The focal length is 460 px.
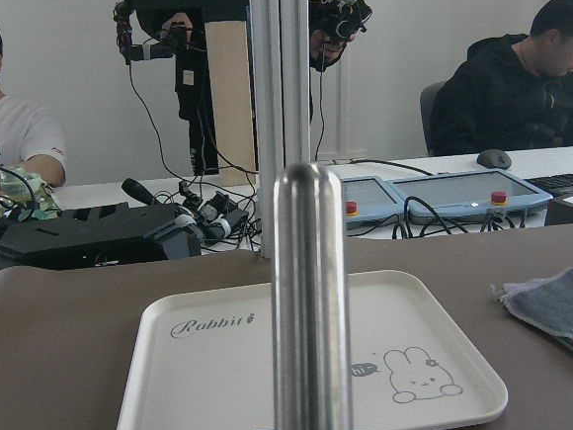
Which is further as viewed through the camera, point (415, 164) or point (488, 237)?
point (415, 164)

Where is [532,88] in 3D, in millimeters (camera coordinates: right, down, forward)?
(831, -427, 1555)

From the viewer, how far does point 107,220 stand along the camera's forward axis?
697 millimetres

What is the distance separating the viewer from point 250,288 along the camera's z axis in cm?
52.0

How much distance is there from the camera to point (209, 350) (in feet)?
1.441

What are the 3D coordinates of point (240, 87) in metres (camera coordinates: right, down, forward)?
(-0.111, -0.309, 1.110)

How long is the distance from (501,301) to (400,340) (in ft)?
0.405

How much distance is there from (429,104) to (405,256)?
137.5cm

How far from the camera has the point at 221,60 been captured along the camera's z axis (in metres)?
1.080

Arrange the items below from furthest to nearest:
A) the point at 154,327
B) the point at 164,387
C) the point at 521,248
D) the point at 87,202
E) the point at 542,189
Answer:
the point at 87,202, the point at 542,189, the point at 521,248, the point at 154,327, the point at 164,387

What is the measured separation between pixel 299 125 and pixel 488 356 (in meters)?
0.311

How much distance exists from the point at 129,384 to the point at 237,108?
844mm

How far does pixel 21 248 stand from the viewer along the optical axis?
617mm

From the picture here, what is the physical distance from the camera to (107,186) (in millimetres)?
1239

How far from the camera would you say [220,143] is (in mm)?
1157

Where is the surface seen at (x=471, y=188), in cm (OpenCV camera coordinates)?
(41.4, -6.0, 103.3)

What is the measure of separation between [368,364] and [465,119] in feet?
4.614

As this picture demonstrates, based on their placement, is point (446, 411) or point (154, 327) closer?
point (446, 411)

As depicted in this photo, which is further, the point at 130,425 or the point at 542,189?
the point at 542,189

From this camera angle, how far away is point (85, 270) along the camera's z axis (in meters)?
0.593

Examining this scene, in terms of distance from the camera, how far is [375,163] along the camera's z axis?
131.1cm

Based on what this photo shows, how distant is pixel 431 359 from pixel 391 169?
88.5cm

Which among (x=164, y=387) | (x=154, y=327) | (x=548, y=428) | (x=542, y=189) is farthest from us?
(x=542, y=189)
